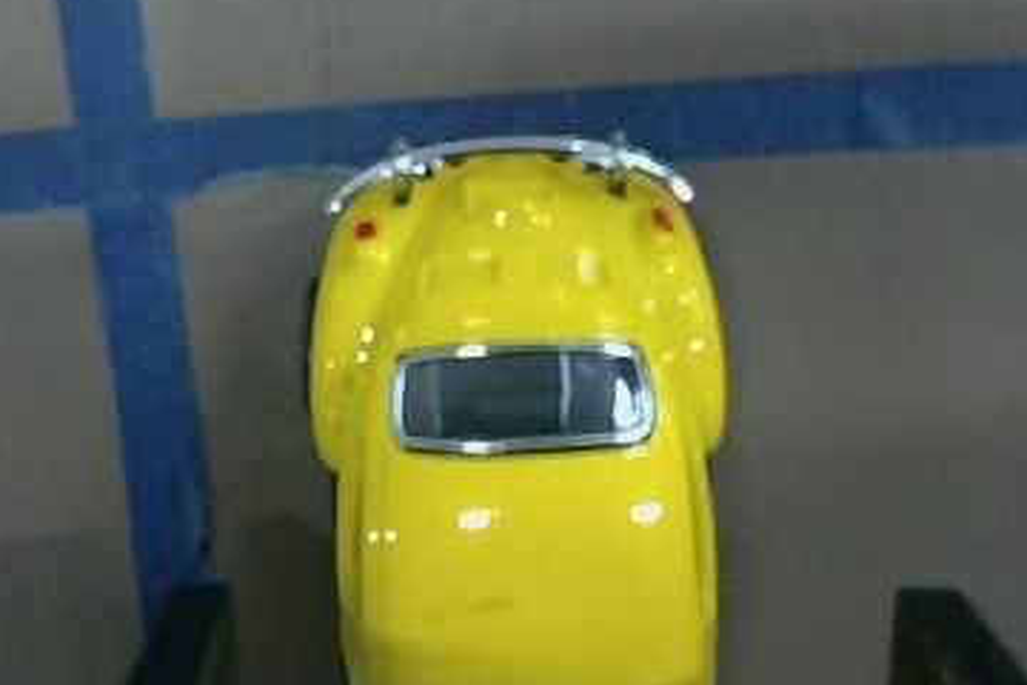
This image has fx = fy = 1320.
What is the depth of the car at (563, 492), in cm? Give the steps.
Real span ≈ 4.0 cm
Edges: (339, 496), (712, 491)
Apparent span = √((712 - 339)² + (496 - 491)²) = 373 px
Depth = focal length × real span / apparent span = 1320 × 4.0 / 373 = 14.2 cm
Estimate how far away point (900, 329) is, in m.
0.167
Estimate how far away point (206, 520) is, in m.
0.173
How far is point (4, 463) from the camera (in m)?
0.172
